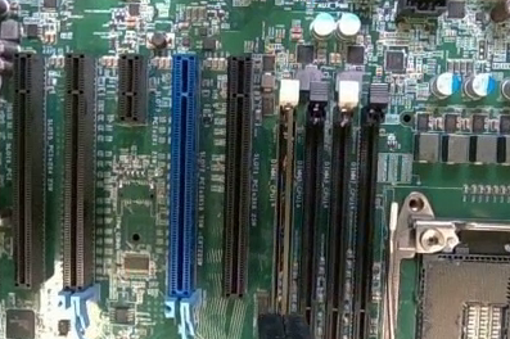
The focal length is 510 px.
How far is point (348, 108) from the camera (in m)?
0.18
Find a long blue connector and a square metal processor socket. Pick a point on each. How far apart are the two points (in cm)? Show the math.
Long blue connector: at (181, 173), depth ~ 18.7 cm
Square metal processor socket: at (481, 321), depth ~ 19.1 cm
Offset across the image ~ 12.6 cm
Depth offset = 19.1 - 18.7 = 0.4 cm
Straight-line distance = sqrt(offset across the image**2 + depth offset**2) = sqrt(12.6**2 + 0.4**2) = 12.6 cm
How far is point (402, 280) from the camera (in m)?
0.19
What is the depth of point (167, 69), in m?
0.19
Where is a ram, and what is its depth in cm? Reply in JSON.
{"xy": [285, 206], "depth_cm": 19.1}
